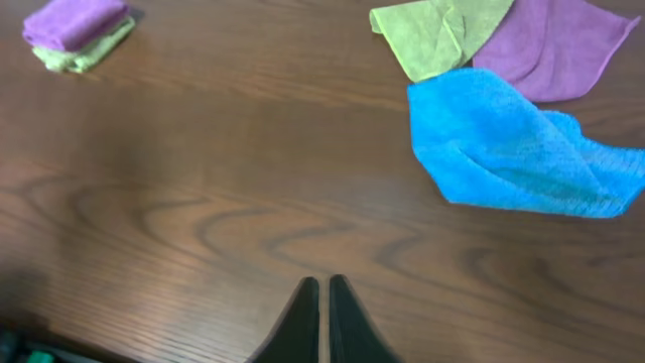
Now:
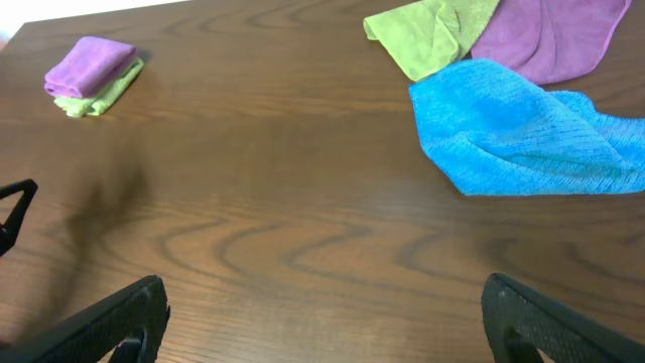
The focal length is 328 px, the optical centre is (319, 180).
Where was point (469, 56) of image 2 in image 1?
[470, 64]
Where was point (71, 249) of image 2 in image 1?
[41, 211]
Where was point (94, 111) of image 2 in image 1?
[76, 67]
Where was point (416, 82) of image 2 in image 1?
[415, 83]
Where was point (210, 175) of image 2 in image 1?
[196, 152]
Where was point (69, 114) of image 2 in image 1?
[48, 67]
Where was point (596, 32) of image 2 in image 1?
[593, 57]
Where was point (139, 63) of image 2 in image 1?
[130, 22]
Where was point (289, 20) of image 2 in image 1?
[294, 0]
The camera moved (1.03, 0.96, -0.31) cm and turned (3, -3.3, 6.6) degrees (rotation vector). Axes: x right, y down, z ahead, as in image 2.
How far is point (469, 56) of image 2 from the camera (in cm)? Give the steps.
In image 1: (470, 64)
Lens distortion: small
Without the rotation = (470, 64) rotated by (-3, 3.3, -6.6) degrees = (477, 62)
Shift in x = 477 - 469 = 8 px, too small to triangulate
Depth ≈ 47.8 cm
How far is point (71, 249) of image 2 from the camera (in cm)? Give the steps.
In image 1: (41, 211)
Lens distortion: small
Without the rotation = (41, 211) rotated by (-3, 3.3, -6.6) degrees = (76, 256)
Shift in y = 256 - 249 = 7 px, too small to triangulate
Depth ≈ 48.6 cm
